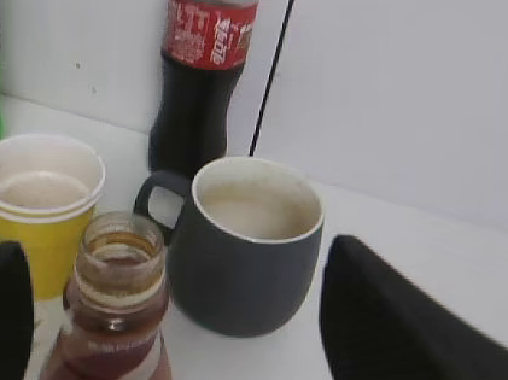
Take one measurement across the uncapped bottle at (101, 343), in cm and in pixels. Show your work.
Physical size ≈ 4.0 cm
Edge pixels: (54, 343), (164, 343)
Size in the image = 164 − 54 = 110 px
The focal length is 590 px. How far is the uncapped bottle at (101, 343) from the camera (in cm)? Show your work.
Depth = focal length × physical size ÷ size in the image = 590 × 4.0 ÷ 110 = 21.5 cm
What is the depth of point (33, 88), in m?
0.521
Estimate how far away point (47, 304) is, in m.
0.355
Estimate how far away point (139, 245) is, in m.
0.195
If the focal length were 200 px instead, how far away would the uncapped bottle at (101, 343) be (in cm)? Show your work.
Depth = focal length × physical size ÷ size in the image = 200 × 4.0 ÷ 110 = 7.3 cm
